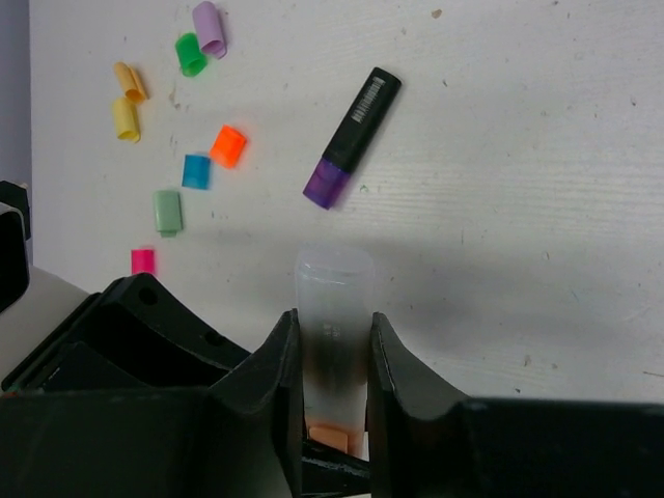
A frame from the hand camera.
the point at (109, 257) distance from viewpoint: 47.1 cm
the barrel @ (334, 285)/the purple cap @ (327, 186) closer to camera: the barrel
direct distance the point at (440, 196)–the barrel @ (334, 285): 17.3 cm
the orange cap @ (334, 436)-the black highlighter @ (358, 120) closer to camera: the orange cap
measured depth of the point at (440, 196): 27.3 cm
